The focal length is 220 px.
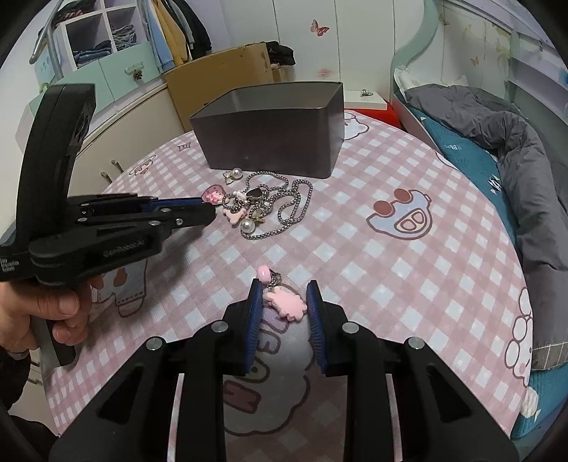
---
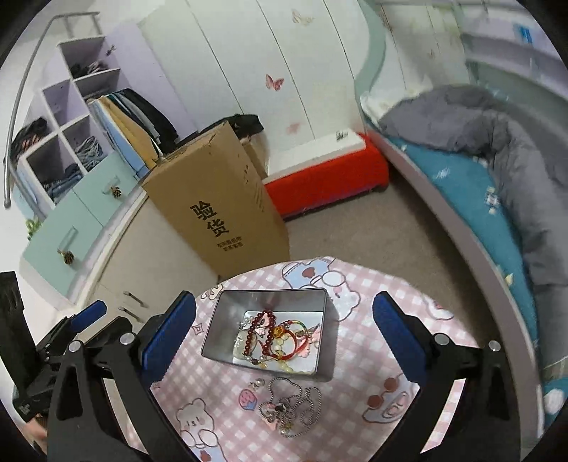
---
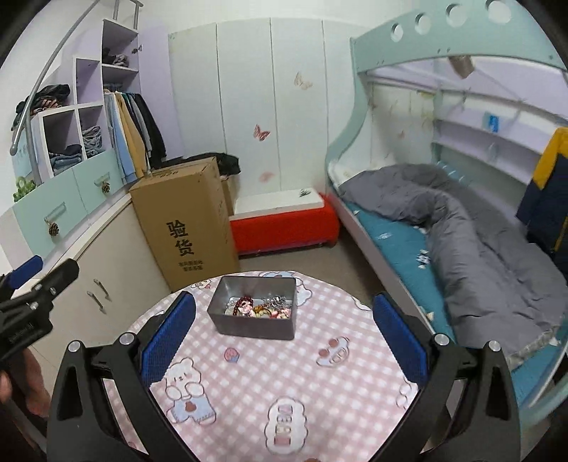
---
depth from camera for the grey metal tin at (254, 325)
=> ~337 mm.
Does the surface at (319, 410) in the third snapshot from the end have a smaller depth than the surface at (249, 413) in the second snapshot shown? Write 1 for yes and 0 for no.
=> 1
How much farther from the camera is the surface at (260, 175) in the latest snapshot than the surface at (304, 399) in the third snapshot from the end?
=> 1610 mm.
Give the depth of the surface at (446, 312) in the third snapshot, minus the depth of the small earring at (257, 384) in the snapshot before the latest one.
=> 370 mm.
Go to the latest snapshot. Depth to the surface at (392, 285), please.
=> ~899 mm.
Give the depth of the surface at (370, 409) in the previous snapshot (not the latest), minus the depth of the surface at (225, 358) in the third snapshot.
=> -163 mm.
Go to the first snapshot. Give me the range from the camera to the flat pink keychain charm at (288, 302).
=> ~125 mm.
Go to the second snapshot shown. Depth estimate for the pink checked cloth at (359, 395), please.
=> ~182 mm.
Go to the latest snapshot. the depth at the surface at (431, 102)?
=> ~1447 mm.
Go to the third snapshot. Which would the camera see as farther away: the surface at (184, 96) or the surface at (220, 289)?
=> The surface at (184, 96).
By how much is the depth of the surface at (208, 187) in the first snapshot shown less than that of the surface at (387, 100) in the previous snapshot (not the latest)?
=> 941 mm.
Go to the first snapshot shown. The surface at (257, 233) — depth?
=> ~168 mm.
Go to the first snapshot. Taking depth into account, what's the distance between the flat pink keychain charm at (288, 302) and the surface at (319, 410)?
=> ~67 mm.
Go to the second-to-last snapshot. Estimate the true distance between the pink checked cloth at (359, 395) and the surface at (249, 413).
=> ~139 mm.
